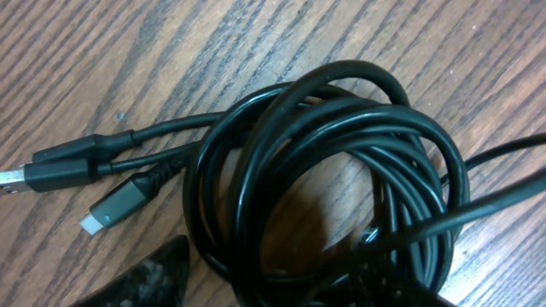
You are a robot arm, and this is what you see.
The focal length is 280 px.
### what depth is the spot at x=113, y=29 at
about 10.9 cm

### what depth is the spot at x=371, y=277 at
about 7.5 cm

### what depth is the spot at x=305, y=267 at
about 11.1 cm

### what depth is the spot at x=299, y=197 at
about 11.1 cm

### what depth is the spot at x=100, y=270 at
about 11.3 cm

